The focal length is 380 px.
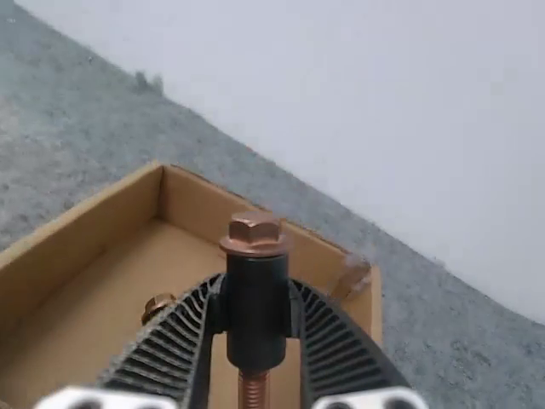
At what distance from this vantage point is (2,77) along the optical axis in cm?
37.5

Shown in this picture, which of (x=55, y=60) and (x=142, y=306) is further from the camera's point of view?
(x=55, y=60)

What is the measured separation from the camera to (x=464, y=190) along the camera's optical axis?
1.296ft

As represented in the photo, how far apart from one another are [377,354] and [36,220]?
0.241 metres

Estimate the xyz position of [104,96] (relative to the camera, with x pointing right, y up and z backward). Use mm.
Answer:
(-196, 121, -430)

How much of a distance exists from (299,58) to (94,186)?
231 mm

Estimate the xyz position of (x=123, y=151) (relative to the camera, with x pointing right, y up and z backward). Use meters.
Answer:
(-0.147, 0.051, -0.361)

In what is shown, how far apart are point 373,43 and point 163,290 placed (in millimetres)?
288

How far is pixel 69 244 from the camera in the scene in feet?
0.664

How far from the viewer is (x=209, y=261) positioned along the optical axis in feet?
0.927

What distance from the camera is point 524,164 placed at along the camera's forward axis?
0.365 m

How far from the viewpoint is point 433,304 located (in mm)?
377

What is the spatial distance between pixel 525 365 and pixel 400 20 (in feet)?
1.127

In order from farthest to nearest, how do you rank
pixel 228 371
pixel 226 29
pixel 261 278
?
pixel 226 29, pixel 228 371, pixel 261 278

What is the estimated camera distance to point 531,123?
0.347 metres

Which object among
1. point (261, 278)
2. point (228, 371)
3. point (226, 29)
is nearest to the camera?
point (261, 278)

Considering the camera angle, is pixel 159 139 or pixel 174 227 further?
pixel 159 139

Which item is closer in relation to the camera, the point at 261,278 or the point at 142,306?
the point at 261,278

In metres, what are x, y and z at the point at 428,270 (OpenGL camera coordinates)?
(0.164, -0.072, -0.424)

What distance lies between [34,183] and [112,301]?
11.7cm

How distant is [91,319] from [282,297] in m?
0.143

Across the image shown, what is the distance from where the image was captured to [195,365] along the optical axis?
84 mm

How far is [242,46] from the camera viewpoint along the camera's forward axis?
408 millimetres
